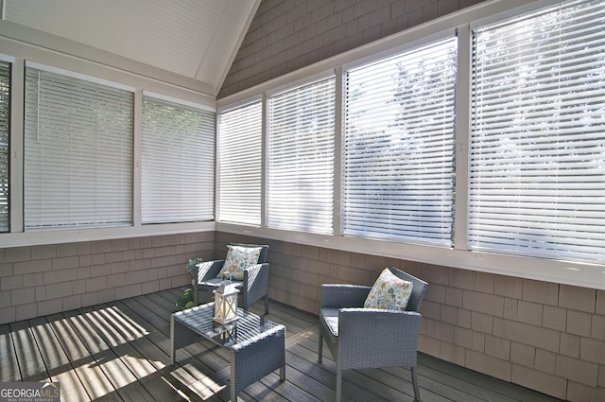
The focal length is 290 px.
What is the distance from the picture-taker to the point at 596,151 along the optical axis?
6.42 feet

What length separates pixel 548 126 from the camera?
2.12 metres

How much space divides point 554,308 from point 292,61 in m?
3.71

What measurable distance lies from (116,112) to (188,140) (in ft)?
3.44

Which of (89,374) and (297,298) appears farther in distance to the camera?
(297,298)

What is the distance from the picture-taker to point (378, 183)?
9.81 ft

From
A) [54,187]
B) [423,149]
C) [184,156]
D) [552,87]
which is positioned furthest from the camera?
[184,156]

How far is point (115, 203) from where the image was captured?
4.00 meters

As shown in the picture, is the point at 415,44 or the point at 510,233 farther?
the point at 415,44

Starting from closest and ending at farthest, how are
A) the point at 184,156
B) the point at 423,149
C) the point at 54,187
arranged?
the point at 423,149 < the point at 54,187 < the point at 184,156

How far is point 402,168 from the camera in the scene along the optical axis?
2820 millimetres

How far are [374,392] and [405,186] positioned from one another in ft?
5.76

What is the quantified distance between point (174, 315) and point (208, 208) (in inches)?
108

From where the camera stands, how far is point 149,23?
384 centimetres

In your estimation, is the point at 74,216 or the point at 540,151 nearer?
the point at 540,151

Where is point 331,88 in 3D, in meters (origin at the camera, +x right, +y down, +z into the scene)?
(0.34, -1.32, 3.40)

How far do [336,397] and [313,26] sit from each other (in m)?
3.89

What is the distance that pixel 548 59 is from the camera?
2121 millimetres

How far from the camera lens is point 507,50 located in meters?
2.29

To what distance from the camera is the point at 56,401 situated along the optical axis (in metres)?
2.04

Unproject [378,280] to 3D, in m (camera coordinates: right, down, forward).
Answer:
(0.65, 0.68, 2.48)

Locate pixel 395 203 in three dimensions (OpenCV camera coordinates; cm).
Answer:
(92, 3, 287)

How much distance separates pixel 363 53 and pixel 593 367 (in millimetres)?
3211
